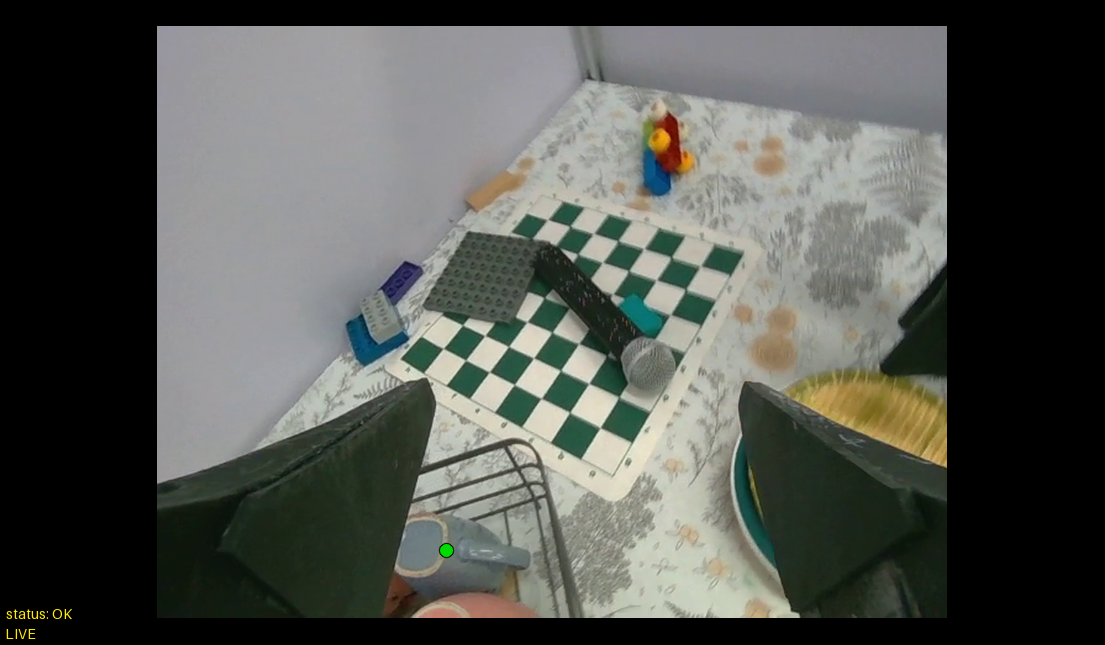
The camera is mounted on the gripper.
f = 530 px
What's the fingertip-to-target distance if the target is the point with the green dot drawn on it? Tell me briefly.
The point with the green dot drawn on it is 290 millimeters away.
